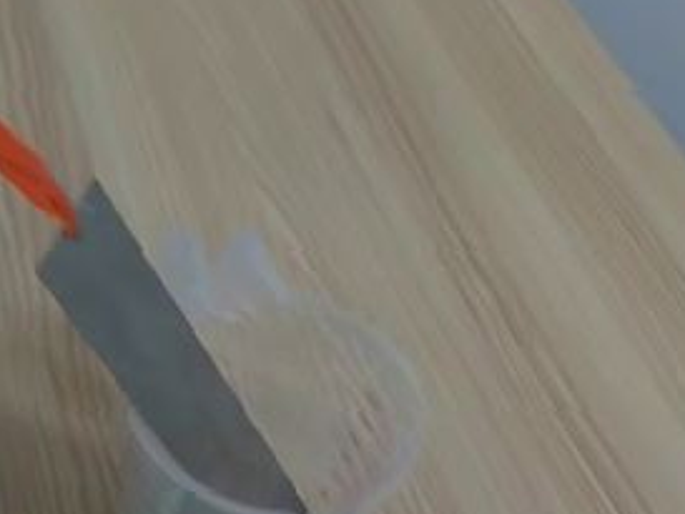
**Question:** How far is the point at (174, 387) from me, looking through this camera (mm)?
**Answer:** 277

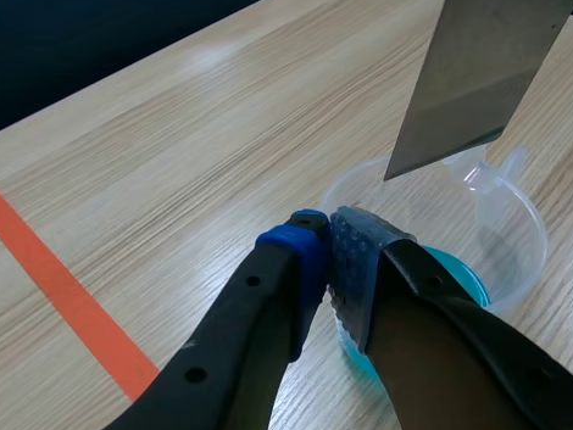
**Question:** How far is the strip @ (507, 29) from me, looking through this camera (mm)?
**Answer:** 104

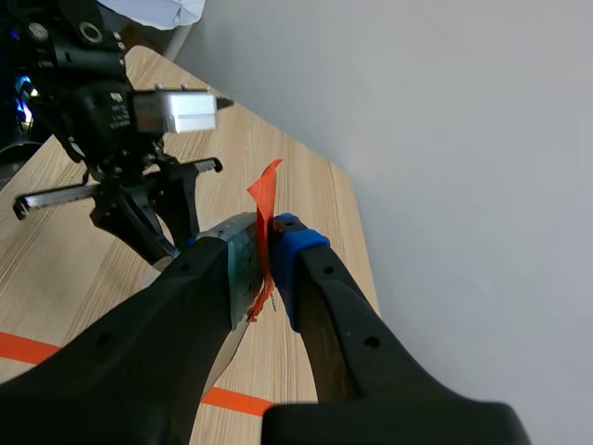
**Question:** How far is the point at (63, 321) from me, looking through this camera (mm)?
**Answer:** 353

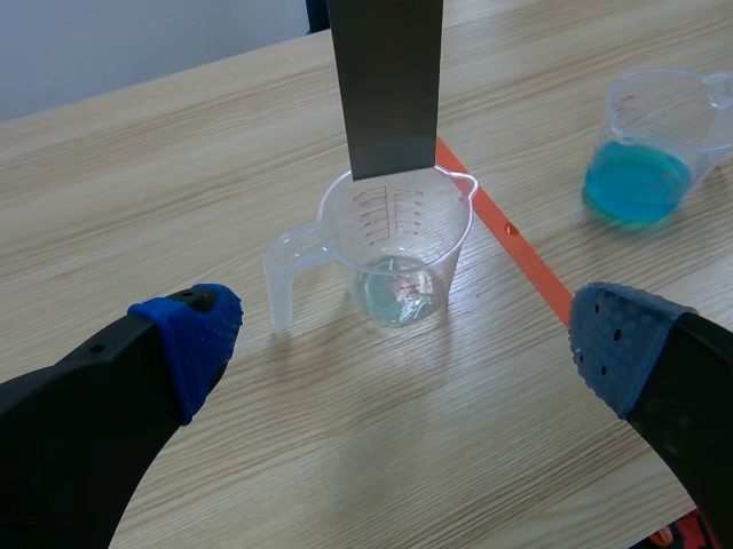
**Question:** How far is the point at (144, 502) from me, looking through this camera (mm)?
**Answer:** 271

